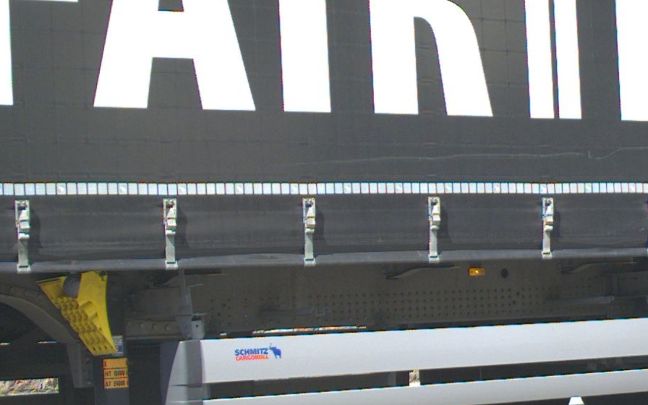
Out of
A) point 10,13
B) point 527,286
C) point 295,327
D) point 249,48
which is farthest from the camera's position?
point 527,286

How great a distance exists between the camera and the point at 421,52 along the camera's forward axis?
12.4 metres

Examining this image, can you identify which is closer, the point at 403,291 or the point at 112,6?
the point at 112,6

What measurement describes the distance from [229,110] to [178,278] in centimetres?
93

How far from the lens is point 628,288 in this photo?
13.9 metres

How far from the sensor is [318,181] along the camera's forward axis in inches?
473

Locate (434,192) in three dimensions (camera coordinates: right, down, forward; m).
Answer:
(0.55, -0.05, 12.40)

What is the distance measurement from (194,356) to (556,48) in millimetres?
2542

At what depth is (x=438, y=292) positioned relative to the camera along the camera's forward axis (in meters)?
13.1

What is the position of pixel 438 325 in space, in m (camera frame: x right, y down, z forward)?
(0.61, 0.64, 13.07)

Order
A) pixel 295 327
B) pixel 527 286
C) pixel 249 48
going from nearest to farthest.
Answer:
pixel 249 48 < pixel 295 327 < pixel 527 286

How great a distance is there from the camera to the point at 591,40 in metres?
13.1

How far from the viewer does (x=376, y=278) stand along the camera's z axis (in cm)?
1288

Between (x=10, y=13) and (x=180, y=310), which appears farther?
(x=180, y=310)

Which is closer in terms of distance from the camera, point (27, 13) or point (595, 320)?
point (27, 13)

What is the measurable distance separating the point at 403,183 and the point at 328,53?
0.76 meters

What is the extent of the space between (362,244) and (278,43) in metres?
1.04

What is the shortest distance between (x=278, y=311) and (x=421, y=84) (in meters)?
1.34

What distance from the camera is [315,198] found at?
11976 millimetres

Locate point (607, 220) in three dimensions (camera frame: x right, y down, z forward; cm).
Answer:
(149, 9, 1298)

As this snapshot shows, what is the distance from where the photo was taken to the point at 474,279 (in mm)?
13255

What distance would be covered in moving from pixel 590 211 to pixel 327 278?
4.78ft

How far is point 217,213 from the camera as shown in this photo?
11843 mm
